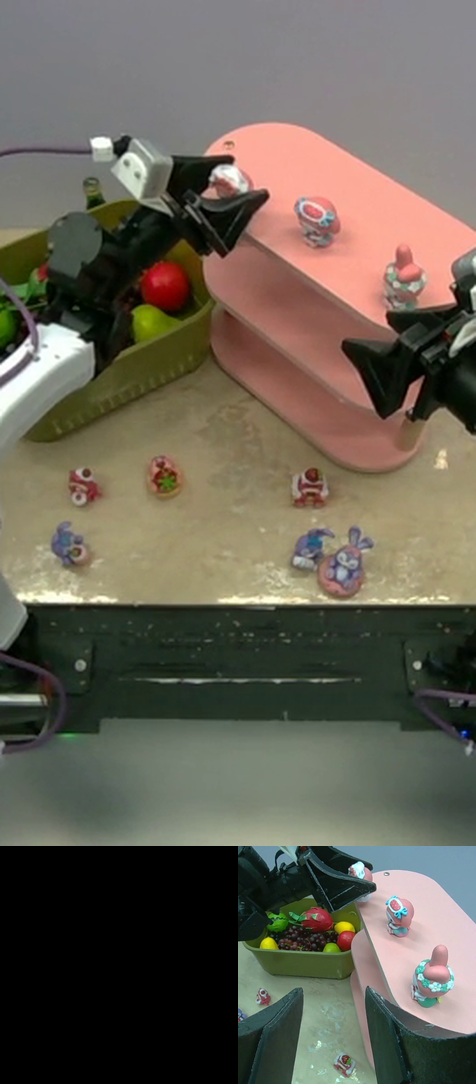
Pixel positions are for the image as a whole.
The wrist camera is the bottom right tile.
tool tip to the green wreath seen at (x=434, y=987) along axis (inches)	1.3
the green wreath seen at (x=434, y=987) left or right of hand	right
